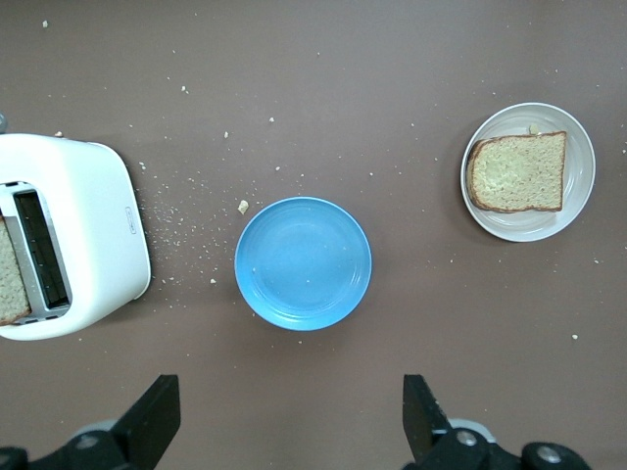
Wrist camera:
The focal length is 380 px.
Does moving the toaster to the image centre require decreasing its x-coordinate?
No
Which side edge of the frame is the toaster farthest from: right or left?
Right
